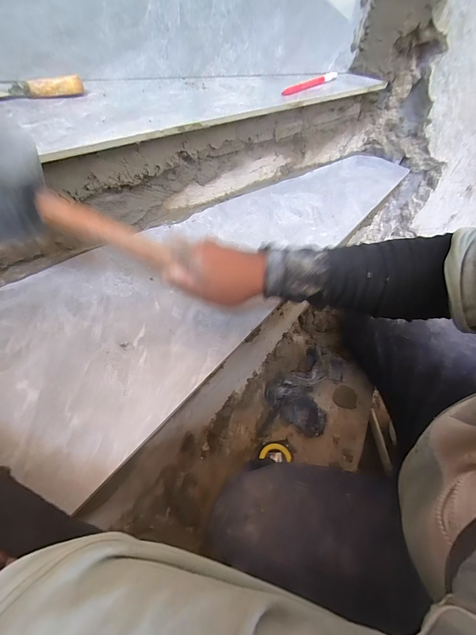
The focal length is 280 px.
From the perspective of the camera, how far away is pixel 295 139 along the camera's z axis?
54.4 centimetres

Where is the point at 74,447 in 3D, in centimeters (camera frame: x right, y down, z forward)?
(-17.2, 13.6, 29.8)

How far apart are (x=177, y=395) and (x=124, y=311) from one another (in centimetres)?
14.7

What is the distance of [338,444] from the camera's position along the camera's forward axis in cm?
55.7

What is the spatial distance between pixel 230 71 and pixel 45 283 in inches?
18.66

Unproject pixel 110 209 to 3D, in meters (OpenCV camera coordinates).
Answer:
(-0.196, -0.167, 0.437)

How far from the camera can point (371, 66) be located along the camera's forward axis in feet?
1.735

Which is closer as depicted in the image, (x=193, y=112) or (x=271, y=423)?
(x=193, y=112)

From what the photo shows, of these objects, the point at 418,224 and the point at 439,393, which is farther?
the point at 418,224

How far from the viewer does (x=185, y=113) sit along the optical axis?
0.403m

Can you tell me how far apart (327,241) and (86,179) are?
1.269ft

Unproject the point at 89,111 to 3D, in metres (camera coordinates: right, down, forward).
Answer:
(-0.207, -0.287, 0.394)

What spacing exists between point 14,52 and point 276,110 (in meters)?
0.396

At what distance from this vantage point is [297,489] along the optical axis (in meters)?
0.351

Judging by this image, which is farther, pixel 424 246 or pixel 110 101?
pixel 110 101

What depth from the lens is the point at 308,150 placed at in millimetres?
597

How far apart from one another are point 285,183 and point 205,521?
656 mm

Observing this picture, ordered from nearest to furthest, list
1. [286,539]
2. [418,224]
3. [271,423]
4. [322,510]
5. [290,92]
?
1. [286,539]
2. [322,510]
3. [290,92]
4. [271,423]
5. [418,224]

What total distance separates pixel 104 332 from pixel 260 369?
0.357 metres

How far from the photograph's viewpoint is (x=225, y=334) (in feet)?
1.267

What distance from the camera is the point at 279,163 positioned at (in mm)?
573

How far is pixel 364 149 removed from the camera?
67.7 cm

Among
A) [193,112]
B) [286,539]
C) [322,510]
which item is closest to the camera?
[286,539]
